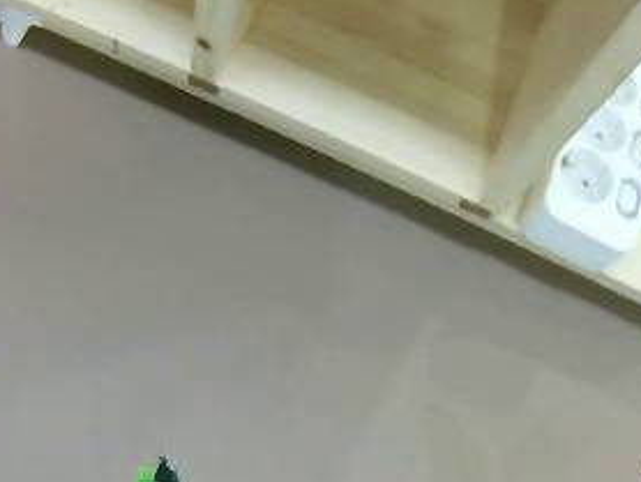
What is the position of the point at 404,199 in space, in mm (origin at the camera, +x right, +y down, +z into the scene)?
(59, -29, 587)

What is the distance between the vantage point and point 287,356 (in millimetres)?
532

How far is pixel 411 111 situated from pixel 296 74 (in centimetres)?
7.8

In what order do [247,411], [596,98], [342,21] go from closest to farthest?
1. [596,98]
2. [247,411]
3. [342,21]

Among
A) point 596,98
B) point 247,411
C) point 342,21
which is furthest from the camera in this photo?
point 342,21

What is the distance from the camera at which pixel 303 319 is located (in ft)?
1.782

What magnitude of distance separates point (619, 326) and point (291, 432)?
0.253 m

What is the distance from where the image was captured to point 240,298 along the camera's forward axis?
1.772 ft

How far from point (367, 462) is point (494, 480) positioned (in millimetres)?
87

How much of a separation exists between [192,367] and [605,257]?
273 mm

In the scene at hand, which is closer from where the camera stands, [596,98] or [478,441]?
[596,98]

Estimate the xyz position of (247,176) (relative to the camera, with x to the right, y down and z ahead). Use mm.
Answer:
(-50, -44, 572)

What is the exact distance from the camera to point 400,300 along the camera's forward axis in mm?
559

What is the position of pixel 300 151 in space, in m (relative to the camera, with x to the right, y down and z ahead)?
(-0.014, -0.063, 0.586)

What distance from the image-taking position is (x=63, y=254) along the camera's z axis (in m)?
0.530

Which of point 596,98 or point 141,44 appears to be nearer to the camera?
point 596,98

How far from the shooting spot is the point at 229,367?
523 mm

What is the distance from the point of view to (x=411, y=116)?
533 mm

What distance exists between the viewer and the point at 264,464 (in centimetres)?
50.4

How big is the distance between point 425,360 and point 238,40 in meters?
0.243

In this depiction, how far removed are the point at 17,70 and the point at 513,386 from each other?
16.40 inches

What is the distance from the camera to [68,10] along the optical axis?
51.7 centimetres

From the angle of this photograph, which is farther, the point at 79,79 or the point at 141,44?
the point at 79,79
